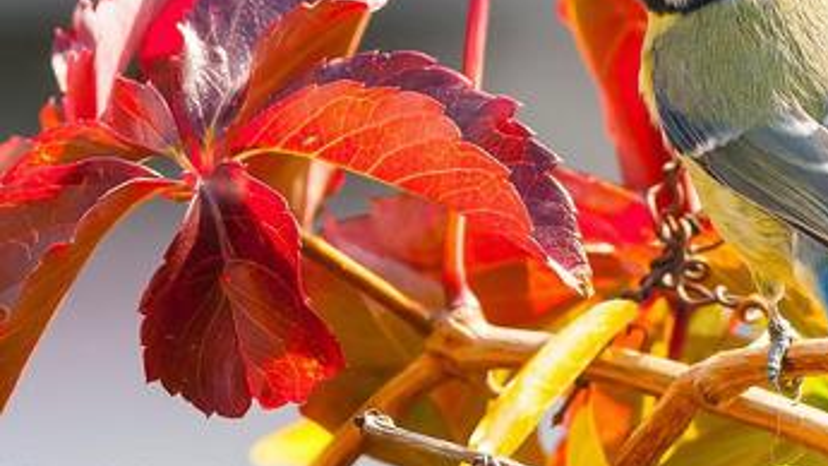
1. What distance is there between the bird seen at (x=778, y=111) and the vine stem seen at (x=476, y=75)?
6.8 cm
2. Camera distance of the red leaf seen at (x=428, y=147)?
44.5 cm
3. What depth would a depth sensor at the camera report for the vine stem seen at (x=476, y=75)?
50.0 cm
